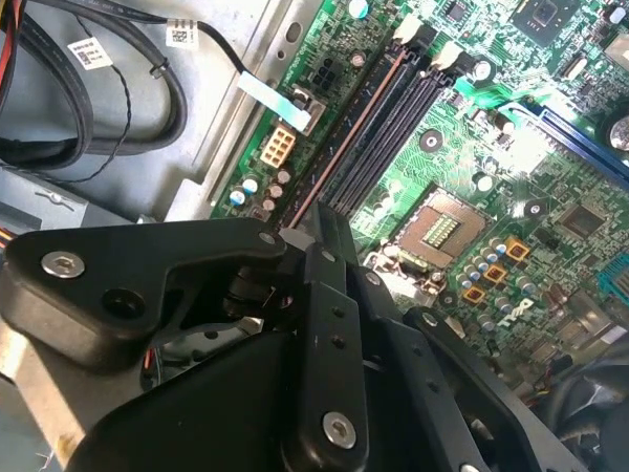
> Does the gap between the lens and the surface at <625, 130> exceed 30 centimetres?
no
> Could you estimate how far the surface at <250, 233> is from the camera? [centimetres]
11.0 centimetres
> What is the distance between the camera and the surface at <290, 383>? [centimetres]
7.3 centimetres
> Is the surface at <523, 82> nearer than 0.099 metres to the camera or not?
no
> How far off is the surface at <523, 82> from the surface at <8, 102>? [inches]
10.2 inches
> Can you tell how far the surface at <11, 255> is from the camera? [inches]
2.6 inches
